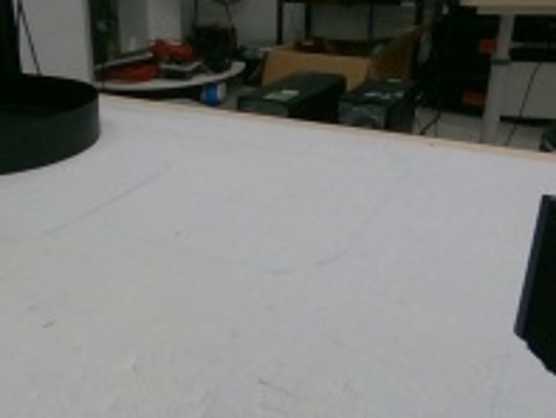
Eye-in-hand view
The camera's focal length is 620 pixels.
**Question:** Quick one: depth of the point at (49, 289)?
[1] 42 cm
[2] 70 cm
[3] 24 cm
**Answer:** [3]

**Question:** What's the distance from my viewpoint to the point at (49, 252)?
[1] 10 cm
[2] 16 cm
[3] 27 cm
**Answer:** [3]

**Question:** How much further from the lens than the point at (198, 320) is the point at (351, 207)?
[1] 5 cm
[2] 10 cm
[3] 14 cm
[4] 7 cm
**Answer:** [2]

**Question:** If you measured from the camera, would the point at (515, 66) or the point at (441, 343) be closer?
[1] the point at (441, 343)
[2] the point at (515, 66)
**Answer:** [1]

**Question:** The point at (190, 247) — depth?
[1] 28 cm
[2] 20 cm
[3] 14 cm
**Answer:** [1]

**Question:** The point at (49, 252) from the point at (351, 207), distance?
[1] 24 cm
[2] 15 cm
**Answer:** [2]

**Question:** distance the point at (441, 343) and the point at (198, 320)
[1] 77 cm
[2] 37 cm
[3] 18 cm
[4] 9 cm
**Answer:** [4]

